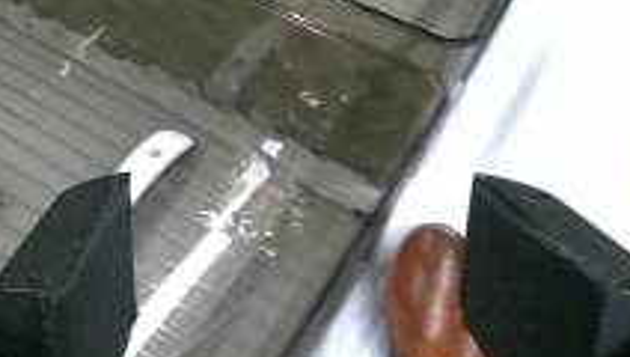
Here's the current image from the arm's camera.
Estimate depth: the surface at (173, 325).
212 mm

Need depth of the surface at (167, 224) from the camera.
234 mm

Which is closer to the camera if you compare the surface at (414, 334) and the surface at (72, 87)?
The surface at (414, 334)

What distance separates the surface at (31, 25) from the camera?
281 mm

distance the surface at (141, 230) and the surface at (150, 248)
8 mm

